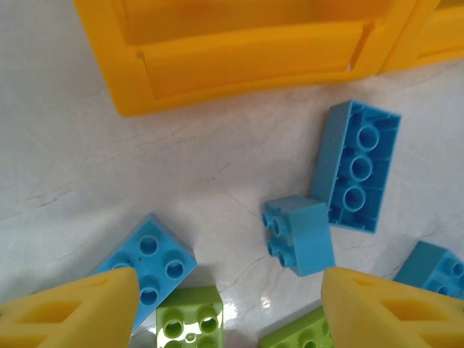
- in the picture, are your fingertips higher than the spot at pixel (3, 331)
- yes
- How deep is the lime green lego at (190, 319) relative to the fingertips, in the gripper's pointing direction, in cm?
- 2.2cm
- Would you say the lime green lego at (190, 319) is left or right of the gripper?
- left
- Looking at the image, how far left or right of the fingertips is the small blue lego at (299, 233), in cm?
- right 3.2cm
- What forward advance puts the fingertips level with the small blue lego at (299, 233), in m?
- 0.037m
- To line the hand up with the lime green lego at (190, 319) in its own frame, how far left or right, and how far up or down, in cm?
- left 1.8cm, then down 4.7cm
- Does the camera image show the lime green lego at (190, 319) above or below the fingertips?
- below
